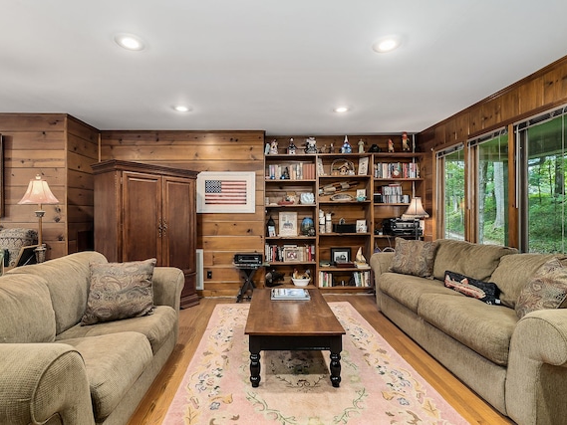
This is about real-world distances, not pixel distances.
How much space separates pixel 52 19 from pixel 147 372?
7.46 ft

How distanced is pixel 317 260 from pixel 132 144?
3.13 metres

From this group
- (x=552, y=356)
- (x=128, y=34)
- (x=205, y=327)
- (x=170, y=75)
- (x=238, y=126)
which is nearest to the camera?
(x=552, y=356)

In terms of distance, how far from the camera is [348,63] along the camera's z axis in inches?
96.1

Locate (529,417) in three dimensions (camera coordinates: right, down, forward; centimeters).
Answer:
(127, 107, 165)

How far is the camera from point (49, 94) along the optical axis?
289 centimetres

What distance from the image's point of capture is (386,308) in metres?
3.50

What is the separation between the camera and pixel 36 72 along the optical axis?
245cm

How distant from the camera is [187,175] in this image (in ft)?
12.9

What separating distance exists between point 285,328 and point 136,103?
2.75 m

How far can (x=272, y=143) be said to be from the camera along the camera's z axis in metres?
4.49

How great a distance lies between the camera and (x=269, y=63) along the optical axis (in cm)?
240

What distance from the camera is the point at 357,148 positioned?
4.77m

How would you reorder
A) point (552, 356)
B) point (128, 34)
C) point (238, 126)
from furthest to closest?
point (238, 126) → point (128, 34) → point (552, 356)

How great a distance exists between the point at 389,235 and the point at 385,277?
1.25m

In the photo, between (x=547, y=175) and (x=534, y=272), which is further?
(x=547, y=175)

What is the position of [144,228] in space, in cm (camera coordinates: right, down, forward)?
(-165, 19, 356)

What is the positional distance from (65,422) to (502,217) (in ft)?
12.5

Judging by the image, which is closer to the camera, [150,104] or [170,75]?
[170,75]

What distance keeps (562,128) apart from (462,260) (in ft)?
4.42

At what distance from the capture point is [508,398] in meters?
1.78

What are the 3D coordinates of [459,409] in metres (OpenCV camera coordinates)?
(1.06, 1.19, 1.90)

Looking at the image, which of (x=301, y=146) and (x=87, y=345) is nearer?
(x=87, y=345)
